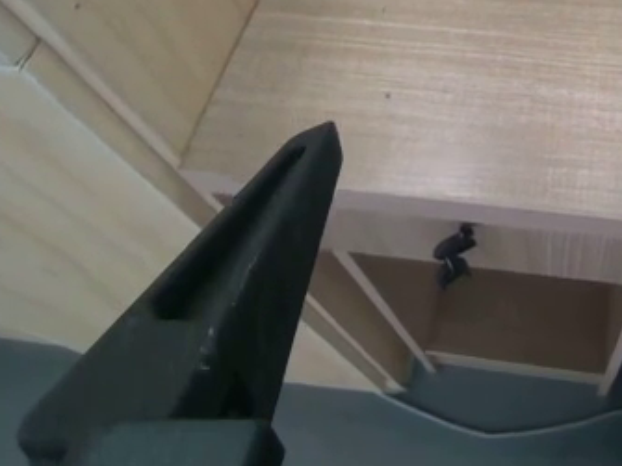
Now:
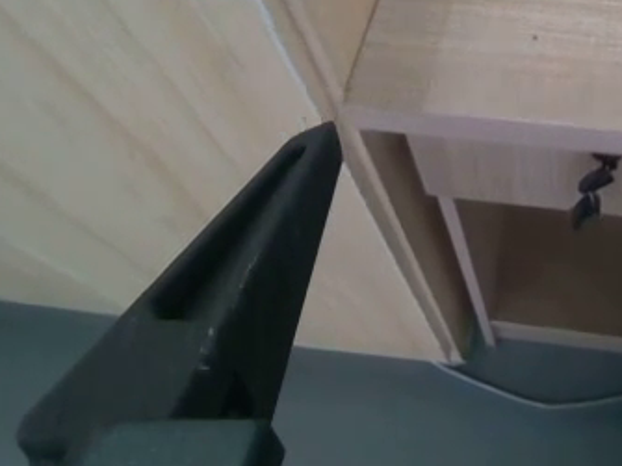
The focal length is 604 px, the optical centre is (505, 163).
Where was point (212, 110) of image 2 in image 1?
[39, 175]
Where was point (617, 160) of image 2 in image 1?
[472, 227]
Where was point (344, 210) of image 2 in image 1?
hidden
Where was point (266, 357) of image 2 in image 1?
on the gripper
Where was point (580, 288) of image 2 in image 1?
[518, 317]
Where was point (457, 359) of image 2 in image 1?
[396, 387]
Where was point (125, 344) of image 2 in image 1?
on the gripper
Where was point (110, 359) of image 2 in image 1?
on the gripper
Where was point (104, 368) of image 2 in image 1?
on the gripper
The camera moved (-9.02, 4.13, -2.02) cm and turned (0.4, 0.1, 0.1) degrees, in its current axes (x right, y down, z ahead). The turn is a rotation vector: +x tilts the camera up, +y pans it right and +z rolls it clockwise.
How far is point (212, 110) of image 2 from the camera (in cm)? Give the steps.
Match in image 1: (39, 175)
Lens distortion: small
Without the rotation = (39, 175) rotated by (-0.4, -0.1, -0.1) degrees = (37, 180)
Parallax in x = 37 − 212 = -175 px
Pixels from centre = 37 − 505 = -468 px
Depth = (focal length × move right − pixels from centre × move ahead) / parallax = (604 × (-9.02) − (-468) × (-2.02)) / (-175) = (-5448.08 − 945.36) / (-175) = -6393.44 / (-175) = 36.5 cm
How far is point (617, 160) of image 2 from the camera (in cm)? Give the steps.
Match in image 1: (472, 227)
Lens distortion: small
Without the rotation = (472, 227) rotated by (-0.4, -0.1, -0.1) degrees = (471, 231)
Parallax in x = 471 − 617 = -146 px
Pixels from centre = 471 − 505 = -34 px
Depth = (focal length × move right − pixels from centre × move ahead) / parallax = (604 × (-9.02) − (-34) × (-2.02)) / (-146) = (-5448.08 − 68.68) / (-146) = -5516.76 / (-146) = 37.8 cm
